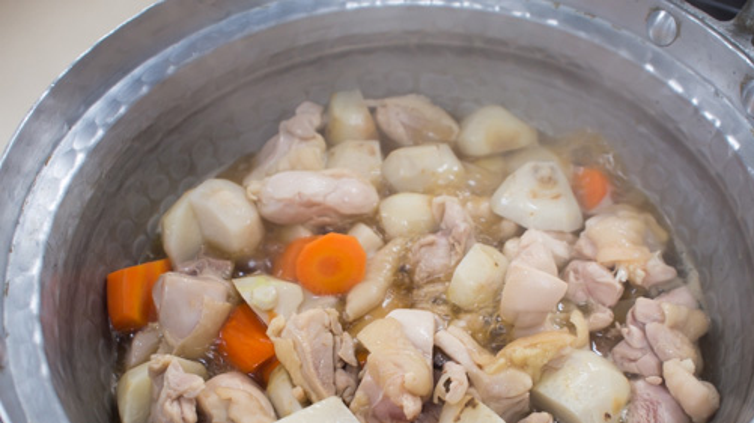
Estimate the boiled chicken chunk near (315, 197)'s real width, not how big it looks in the image. Tell me briefly.

My estimate is 24 mm.

how long is the thing, the boiled chicken chunk near (315, 197)
Tell me briefly.

My estimate is 56 mm.

I need to know which of the chicken piece near (167, 419) and the boiled chicken chunk near (315, 197) is farther from the camera. Tell me briefly.

The boiled chicken chunk is further away.

